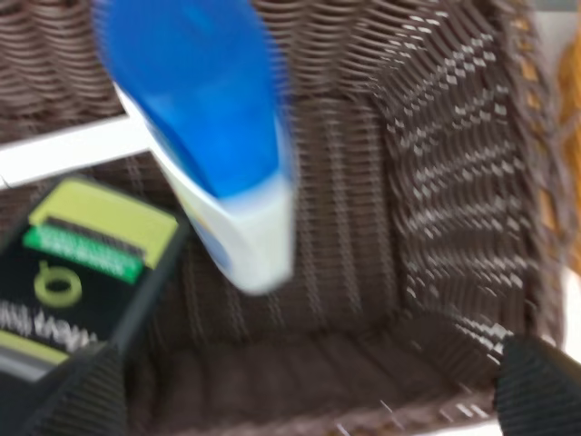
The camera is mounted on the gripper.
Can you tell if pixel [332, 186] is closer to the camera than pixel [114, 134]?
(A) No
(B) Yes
(A)

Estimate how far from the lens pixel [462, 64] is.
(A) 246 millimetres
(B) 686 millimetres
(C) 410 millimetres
(A)

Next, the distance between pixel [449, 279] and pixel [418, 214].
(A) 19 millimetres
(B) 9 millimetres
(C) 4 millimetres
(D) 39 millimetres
(D)

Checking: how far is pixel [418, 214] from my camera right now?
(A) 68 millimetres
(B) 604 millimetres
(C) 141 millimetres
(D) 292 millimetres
(D)

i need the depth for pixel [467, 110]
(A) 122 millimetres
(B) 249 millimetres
(B)

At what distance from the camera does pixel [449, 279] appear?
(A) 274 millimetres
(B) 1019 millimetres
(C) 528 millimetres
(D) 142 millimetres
(A)

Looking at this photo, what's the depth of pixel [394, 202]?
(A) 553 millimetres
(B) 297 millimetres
(B)

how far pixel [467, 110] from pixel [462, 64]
20 millimetres

